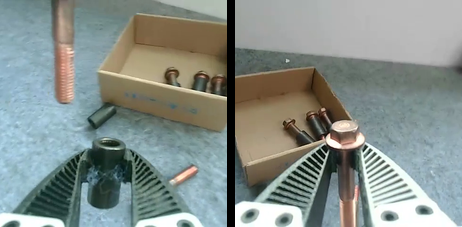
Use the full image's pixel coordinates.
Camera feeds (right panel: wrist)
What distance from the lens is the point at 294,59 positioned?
0.449 meters

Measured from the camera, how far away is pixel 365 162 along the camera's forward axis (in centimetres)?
10.4

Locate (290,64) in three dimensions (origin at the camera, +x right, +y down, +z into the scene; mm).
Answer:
(-118, -100, 435)

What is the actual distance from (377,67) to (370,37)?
74mm

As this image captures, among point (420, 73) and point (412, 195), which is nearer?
point (412, 195)

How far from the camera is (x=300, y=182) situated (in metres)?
0.096

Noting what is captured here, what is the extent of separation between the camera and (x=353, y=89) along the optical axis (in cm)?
43.7

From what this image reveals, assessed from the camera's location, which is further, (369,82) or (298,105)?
(369,82)

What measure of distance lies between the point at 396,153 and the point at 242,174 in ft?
0.764

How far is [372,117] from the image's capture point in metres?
0.399

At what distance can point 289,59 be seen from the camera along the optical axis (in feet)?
1.461

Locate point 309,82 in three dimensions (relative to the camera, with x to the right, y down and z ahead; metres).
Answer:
(-0.070, -0.056, 0.384)

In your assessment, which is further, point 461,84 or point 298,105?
point 461,84

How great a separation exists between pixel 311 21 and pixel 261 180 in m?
0.309

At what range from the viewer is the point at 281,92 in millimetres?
366

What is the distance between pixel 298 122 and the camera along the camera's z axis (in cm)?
34.4

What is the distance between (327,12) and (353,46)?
9.6 centimetres
